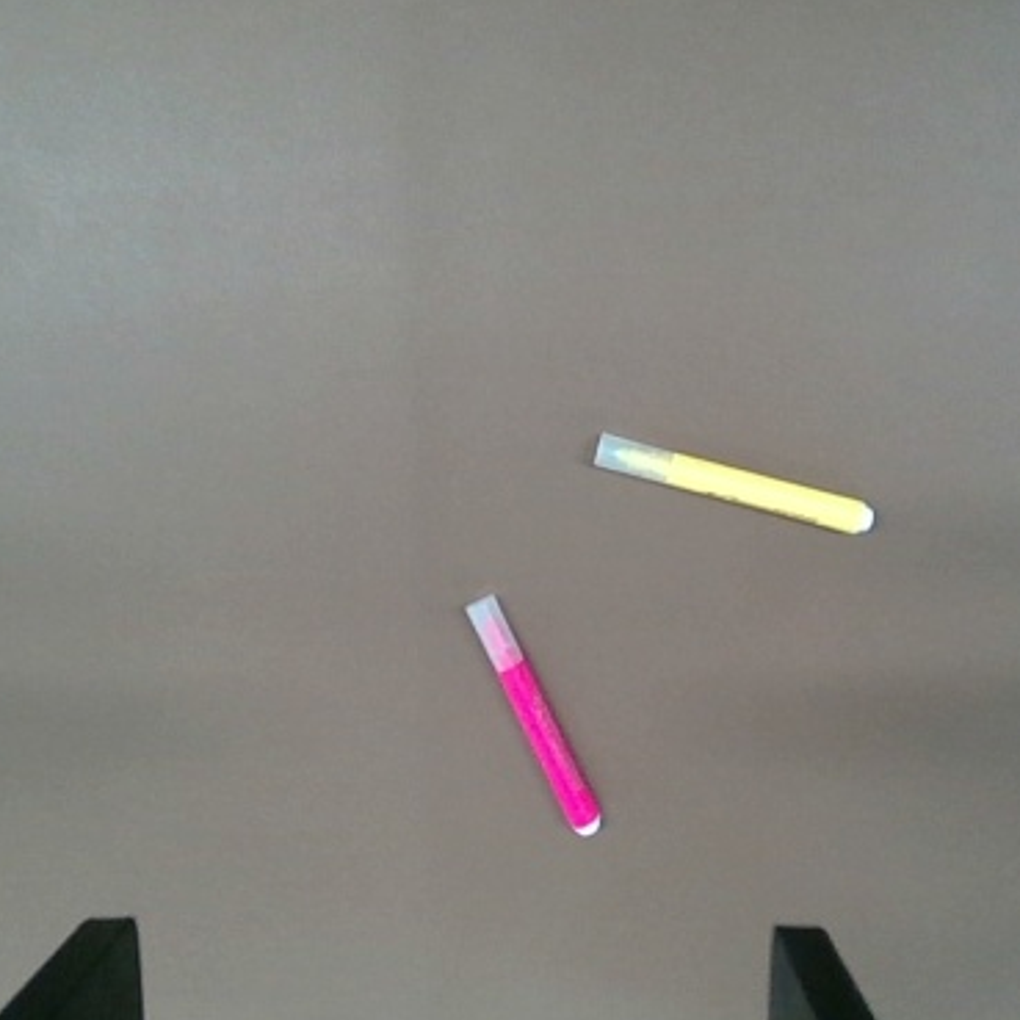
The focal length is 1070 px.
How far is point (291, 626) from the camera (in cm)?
53.6
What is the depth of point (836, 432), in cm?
49.5
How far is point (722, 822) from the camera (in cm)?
54.5
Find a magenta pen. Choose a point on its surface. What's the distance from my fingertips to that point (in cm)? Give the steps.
Where the fingertips would meet: at (467, 952), depth: about 16.4 cm
Magenta pen: at (534, 717), depth: about 53.2 cm
Ahead = object depth - fingertip depth = 53.2 - 16.4 = 36.8 cm
Right of the fingertips: about 1.0 cm
Down from the fingertips: about 1.7 cm
Total distance = sqrt(ahead^2 + right^2 + down^2) = sqrt(36.8^2 + 1.0^2 + 1.7^2) = 36.9 cm
